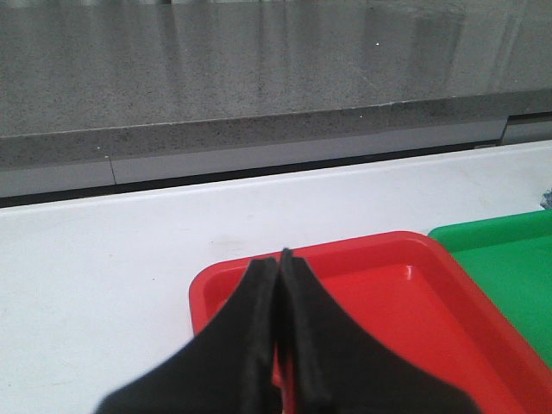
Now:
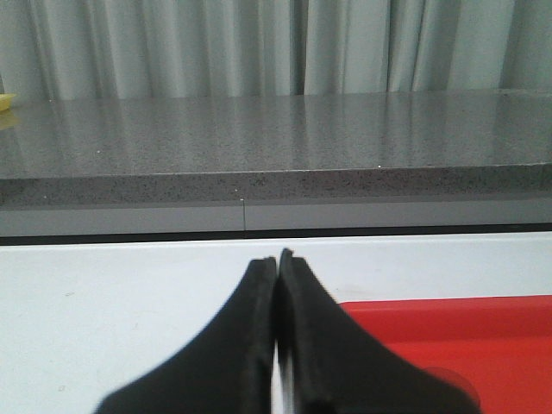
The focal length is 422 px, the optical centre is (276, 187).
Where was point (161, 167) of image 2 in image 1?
[4, 127]
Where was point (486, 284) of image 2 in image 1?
[341, 220]
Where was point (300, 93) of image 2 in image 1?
[167, 1]
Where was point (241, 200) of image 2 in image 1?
[106, 157]
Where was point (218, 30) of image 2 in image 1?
out of view
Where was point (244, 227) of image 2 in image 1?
[114, 181]
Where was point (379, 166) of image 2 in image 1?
[248, 113]
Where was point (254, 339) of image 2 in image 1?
on the gripper
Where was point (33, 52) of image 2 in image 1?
out of view
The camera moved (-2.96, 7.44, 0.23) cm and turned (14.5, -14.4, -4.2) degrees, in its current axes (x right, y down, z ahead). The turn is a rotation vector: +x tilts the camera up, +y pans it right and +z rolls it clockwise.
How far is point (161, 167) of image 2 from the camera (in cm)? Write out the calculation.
In image 1: (4, 127)
Lens distortion: small
Corrected for the turn = (4, 127) rotated by (-14.5, 14.4, 4.2) degrees = (138, 222)
Shift in y = 222 - 167 = 55 px
Pixels from centre = 222 - 187 = 35 px
Depth = (focal length * move down - pixels from centre * move ahead) / shift = (422 * 7.44 - 35 * 0.23) / 55 = (3139.68 - 8.05) / 55 = 3131.63 / 55 = 56.9 cm
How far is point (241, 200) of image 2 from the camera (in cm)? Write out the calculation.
In image 1: (106, 157)
Lens distortion: small
Corrected for the turn = (106, 157) rotated by (-14.5, 14.4, 4.2) degrees = (218, 256)
Shift in y = 256 - 200 = 56 px
Pixels from centre = 256 - 187 = 69 px
Depth = (focal length * move down - pixels from centre * move ahead) / shift = (422 * 7.44 - 69 * 0.23) / 56 = (3139.68 - 15.87) / 56 = 3123.81 / 56 = 55.8 cm
